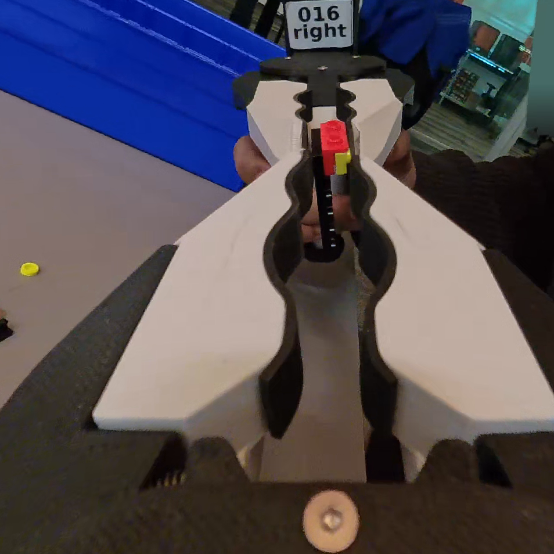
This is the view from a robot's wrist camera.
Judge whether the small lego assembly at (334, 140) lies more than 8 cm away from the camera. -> yep
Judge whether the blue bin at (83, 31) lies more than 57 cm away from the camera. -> nope
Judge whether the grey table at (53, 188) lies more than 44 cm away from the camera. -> nope
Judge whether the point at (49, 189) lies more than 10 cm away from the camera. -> yep
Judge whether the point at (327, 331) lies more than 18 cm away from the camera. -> yep
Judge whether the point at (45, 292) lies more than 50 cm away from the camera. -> nope
